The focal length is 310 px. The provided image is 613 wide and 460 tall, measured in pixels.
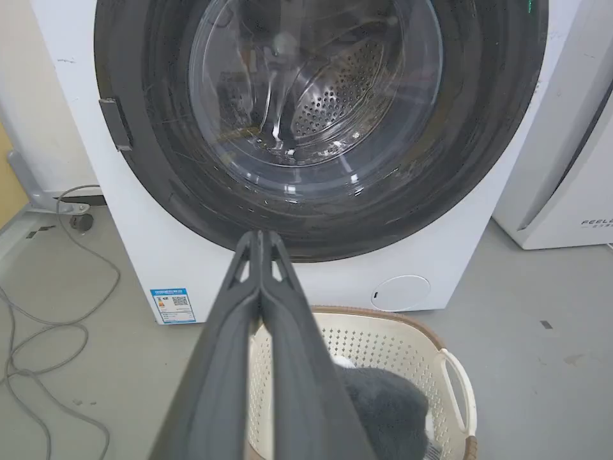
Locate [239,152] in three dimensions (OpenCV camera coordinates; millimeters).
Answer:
(-99, -114, 448)

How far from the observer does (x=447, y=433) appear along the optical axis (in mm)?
422

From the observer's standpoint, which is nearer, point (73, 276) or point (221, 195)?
point (221, 195)

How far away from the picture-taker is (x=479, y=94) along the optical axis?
377 mm

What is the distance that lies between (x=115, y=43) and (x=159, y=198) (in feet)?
0.624

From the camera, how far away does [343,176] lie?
0.485m

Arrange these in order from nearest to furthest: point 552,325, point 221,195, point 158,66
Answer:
point 158,66 < point 221,195 < point 552,325

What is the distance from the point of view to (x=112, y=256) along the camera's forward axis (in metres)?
0.827

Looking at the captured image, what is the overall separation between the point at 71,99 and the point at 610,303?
3.616 ft

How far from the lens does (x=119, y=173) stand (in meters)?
0.405

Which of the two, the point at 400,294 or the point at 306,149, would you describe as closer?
the point at 306,149

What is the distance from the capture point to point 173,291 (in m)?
0.566

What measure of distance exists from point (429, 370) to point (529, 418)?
0.767ft

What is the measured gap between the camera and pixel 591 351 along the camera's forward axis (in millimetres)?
664

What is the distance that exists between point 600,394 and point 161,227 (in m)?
0.822

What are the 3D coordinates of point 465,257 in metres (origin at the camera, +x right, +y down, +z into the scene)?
(0.283, 0.049, 0.599)

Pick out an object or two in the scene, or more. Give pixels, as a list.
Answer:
- perforated steel drum [334, 95]

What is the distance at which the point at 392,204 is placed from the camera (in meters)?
0.458
